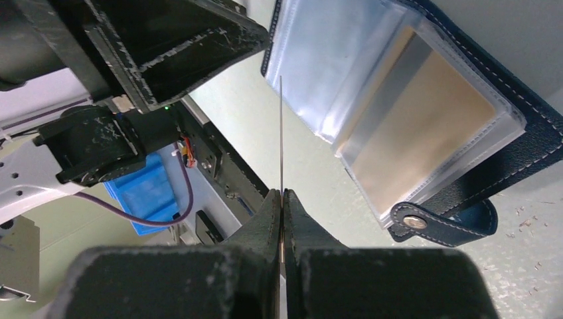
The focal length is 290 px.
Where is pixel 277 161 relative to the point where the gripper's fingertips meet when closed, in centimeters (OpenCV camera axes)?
(-0.6, -1.7, 12.5)

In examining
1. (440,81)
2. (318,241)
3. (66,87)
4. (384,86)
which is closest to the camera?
(318,241)

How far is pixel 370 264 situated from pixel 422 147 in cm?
10.7

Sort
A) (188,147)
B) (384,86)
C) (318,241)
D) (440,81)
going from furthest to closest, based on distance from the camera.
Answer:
(188,147) → (384,86) → (440,81) → (318,241)

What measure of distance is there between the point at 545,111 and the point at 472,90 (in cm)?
2.2

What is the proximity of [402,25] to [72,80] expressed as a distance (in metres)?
0.67

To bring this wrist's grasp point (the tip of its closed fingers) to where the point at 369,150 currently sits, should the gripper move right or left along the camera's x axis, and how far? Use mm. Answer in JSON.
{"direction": "right", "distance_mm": 47}

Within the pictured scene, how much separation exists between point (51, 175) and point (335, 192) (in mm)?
293

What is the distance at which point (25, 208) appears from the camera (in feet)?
0.99

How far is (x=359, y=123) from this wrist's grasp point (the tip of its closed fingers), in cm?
5.7

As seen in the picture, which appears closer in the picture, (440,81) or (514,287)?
(440,81)

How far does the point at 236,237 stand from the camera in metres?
0.08

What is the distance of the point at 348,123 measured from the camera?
0.17 metres

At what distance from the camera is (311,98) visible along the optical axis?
0.591 feet

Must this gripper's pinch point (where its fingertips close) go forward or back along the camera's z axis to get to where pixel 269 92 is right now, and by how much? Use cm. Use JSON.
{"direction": "forward", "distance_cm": 8.0}

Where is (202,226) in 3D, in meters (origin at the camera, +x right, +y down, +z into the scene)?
(-0.163, 0.133, 0.576)

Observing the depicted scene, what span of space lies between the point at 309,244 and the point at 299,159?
6.68 inches

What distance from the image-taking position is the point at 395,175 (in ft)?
0.47

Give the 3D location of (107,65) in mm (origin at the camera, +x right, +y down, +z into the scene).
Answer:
(-80, -44, 129)

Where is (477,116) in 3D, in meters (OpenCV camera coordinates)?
(0.070, -0.016, 0.102)

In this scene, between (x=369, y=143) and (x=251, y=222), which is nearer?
(x=251, y=222)

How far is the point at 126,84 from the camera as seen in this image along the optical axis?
0.448 feet

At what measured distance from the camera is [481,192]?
0.12m

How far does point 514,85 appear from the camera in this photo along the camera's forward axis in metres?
0.10

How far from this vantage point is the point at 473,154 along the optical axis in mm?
106

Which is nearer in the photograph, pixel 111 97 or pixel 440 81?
pixel 440 81

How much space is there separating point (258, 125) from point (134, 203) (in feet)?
1.62
